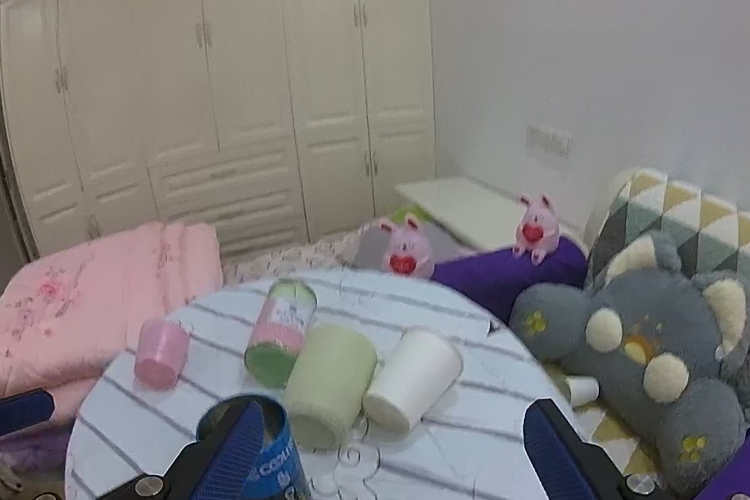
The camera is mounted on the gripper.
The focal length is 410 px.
Of the two ends of the x-interval covering the white cup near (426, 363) and the grey plush toy, which, left or right, is set by the white cup? Return JSON.
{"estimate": "left"}
If you trim the photo inward from its left edge, which gets cut off first, the grey plush toy or the white cup? Return JSON.
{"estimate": "the white cup"}
